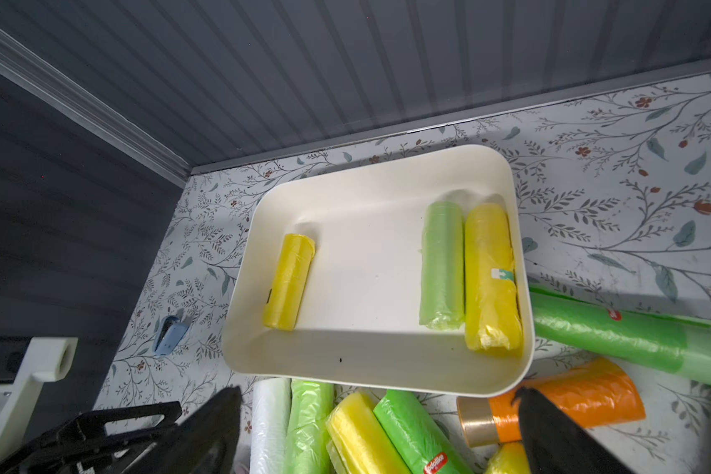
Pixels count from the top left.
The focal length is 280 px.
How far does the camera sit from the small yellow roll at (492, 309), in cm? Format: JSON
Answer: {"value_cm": 28.4}
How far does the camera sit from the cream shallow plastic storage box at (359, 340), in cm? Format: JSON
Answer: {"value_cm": 37.1}
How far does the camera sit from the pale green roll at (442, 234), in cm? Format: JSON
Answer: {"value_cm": 33.7}
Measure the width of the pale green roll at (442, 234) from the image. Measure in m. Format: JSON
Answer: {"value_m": 0.047}
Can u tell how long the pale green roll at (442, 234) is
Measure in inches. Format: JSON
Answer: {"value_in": 5.7}
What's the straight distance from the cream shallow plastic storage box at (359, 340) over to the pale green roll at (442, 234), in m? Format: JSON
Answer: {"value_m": 0.168}
